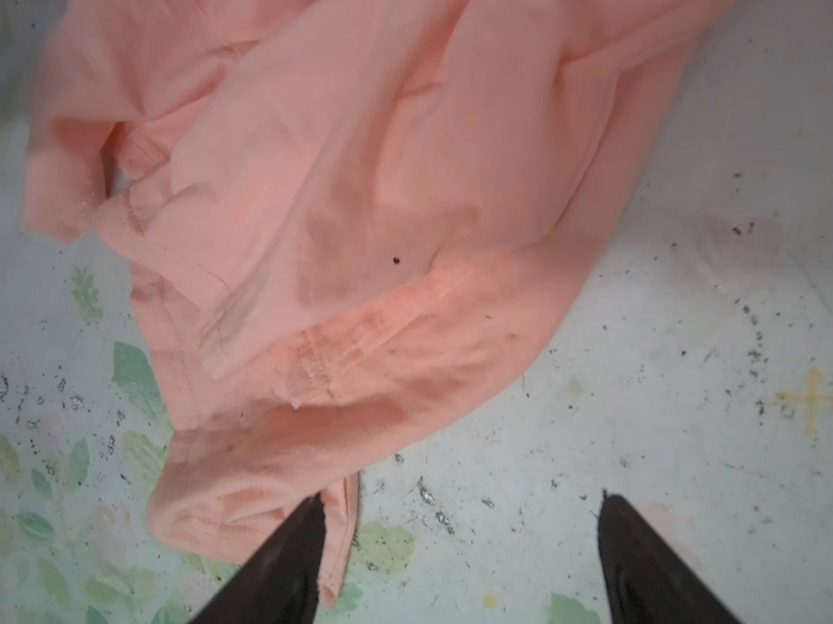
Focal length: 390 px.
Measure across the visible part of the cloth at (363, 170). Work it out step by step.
True span: about 27.1 cm
Edges: (69, 4), (577, 292)
Span in pixels = sqrt((577 - 69)^2 + (292 - 4)^2) = 584 px
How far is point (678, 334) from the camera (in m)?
0.174
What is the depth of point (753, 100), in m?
0.160
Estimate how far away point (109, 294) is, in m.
0.248
